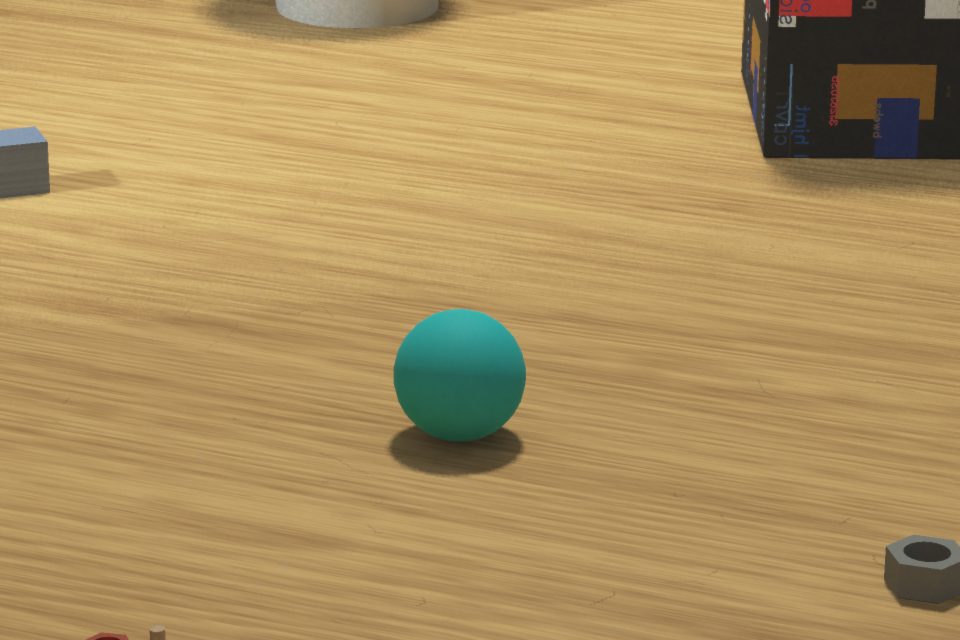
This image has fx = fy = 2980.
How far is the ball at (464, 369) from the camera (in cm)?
72.8
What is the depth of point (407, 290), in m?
0.836
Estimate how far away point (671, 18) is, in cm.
111.1
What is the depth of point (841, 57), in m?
0.939
